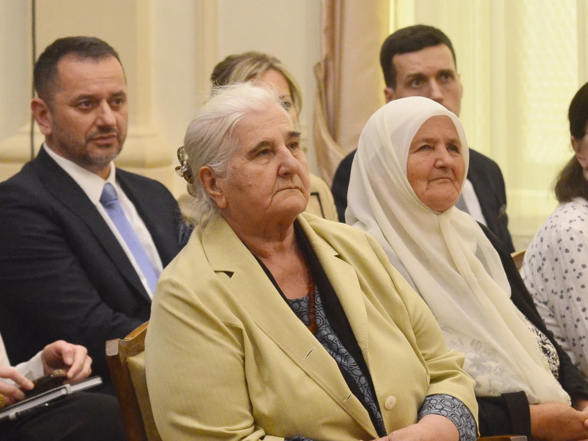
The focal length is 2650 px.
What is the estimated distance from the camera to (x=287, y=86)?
7.47m

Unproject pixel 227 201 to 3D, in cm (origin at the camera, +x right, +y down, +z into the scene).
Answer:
(-13, -4, 507)

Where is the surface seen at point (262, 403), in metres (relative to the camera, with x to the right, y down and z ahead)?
(-0.06, 0.32, 4.71)

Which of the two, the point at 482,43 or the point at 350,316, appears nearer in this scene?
the point at 350,316

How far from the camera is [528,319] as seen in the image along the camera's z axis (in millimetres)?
6125

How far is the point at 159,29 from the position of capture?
9.29 metres

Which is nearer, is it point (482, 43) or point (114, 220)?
point (114, 220)

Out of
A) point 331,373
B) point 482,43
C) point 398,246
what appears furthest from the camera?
point 482,43

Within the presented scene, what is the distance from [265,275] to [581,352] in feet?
5.12

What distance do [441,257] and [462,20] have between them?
3561 millimetres

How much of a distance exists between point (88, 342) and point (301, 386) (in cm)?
147

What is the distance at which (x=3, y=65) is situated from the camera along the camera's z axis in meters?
9.25

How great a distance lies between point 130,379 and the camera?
16.2 feet

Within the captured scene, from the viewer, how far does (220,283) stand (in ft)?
15.8

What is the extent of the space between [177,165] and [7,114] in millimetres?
757

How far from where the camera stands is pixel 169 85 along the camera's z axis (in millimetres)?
9329

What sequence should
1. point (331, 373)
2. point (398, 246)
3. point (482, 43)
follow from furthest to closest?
point (482, 43), point (398, 246), point (331, 373)

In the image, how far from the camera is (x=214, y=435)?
180 inches

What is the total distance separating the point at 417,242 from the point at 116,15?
11.2 feet

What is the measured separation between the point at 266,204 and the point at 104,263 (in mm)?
1477

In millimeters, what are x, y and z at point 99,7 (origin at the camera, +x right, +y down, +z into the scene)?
(-659, -722, 9018)

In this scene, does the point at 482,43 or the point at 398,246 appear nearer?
the point at 398,246

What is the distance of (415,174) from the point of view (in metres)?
5.83
